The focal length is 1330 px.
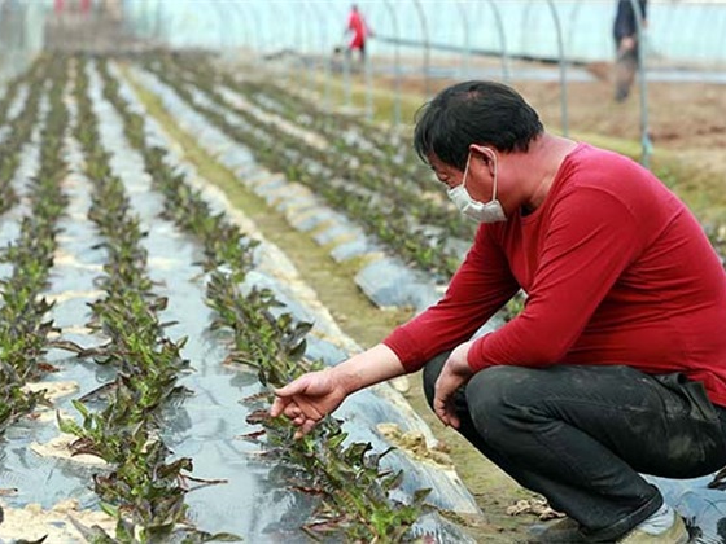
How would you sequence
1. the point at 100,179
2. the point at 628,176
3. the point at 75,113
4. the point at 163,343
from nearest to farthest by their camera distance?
the point at 628,176 < the point at 163,343 < the point at 100,179 < the point at 75,113

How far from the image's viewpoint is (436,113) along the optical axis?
318cm

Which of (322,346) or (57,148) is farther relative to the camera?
(57,148)

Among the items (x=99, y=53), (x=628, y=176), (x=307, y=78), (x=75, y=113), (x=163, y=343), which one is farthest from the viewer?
(x=99, y=53)

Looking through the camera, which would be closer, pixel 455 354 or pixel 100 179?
pixel 455 354

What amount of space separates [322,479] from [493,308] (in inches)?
26.0

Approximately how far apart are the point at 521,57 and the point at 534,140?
18087 mm

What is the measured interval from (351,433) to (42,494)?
1026mm

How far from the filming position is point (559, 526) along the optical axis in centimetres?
366

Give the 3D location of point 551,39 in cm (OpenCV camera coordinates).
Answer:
(461, -568, 3264)

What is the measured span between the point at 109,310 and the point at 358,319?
1839 millimetres

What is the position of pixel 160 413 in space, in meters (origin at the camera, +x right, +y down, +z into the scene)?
(-0.64, 0.45, 4.21)

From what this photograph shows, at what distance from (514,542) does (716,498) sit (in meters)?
0.56

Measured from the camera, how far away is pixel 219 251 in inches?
278

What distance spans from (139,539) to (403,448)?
136cm

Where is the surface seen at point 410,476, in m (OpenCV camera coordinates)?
(0.14, 0.59, 3.87)

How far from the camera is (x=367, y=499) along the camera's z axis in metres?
3.32

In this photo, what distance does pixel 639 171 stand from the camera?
324cm

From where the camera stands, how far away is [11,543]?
3148 mm

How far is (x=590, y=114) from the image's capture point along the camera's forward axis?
16638 millimetres

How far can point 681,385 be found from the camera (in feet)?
10.8

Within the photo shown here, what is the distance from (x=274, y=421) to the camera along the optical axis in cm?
384

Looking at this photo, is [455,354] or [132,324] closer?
[455,354]
